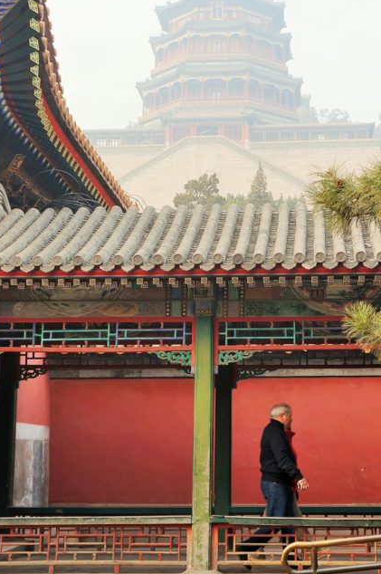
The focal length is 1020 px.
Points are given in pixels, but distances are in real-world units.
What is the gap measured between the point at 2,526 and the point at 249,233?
3.30 metres

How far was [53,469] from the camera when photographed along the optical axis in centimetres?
1353

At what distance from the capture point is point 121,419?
13.6 m

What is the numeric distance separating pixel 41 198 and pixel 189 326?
5.20m

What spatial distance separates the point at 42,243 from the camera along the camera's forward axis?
9.00 m

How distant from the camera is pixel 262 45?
76.3 meters

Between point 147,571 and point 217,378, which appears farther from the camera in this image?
point 217,378

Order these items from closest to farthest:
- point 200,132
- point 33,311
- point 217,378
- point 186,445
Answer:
point 33,311
point 217,378
point 186,445
point 200,132

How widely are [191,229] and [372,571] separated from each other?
3.48m

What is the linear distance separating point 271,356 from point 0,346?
10.6 ft

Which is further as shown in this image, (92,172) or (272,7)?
(272,7)

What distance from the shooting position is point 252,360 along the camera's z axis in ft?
38.8

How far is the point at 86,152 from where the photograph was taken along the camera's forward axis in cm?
1289

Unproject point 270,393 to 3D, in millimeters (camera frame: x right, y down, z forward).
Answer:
(1067, 1423, 13631)

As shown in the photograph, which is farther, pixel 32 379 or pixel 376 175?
pixel 32 379

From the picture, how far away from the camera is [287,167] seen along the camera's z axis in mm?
55127

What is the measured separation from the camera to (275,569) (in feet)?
31.1

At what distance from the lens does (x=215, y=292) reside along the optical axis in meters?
8.89

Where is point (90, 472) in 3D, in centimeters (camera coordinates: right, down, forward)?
(-132, 244, 1355)

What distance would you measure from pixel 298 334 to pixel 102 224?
215 centimetres

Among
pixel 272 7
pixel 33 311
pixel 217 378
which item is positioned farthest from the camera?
pixel 272 7

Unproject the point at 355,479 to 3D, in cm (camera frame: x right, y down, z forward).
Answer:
(215, 251, 1328)

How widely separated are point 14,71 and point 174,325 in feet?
10.5
